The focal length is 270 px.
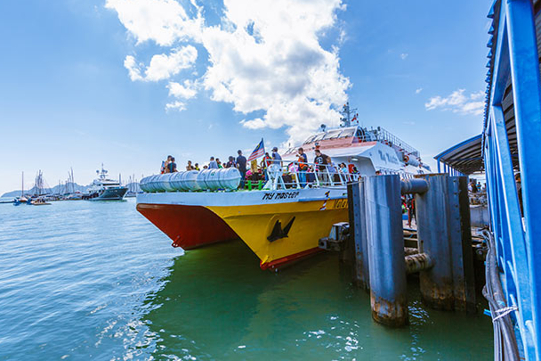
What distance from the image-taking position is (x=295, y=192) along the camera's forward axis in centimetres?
752

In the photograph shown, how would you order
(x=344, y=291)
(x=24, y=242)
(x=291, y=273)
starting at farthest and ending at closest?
(x=24, y=242)
(x=291, y=273)
(x=344, y=291)

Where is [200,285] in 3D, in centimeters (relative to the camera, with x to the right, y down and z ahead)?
(-200, 301, 796)

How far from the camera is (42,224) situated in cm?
2921

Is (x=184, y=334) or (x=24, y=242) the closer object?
(x=184, y=334)

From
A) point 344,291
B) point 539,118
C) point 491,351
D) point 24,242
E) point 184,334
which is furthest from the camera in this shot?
point 24,242

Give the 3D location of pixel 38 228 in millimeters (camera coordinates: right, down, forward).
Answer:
(-21049, 4353, 25226)

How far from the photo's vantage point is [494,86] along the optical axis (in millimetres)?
2650

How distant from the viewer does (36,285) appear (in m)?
8.74

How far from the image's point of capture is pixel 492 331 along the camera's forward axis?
494 centimetres

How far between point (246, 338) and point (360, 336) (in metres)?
2.08

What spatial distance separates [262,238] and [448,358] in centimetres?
449

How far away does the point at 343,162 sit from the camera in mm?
14514

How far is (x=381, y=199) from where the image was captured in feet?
17.0

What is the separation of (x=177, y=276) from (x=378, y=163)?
11.5 metres

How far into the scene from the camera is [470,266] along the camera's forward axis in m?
5.48

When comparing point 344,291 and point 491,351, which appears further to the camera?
point 344,291

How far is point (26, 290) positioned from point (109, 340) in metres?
5.20

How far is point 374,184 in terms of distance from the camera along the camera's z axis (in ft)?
17.5

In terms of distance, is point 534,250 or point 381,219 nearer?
point 534,250

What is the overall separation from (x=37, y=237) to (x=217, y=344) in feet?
69.5

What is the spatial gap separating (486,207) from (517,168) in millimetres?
8285

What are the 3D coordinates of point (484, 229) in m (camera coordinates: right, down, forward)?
(5.53, 1.26, 7.08)
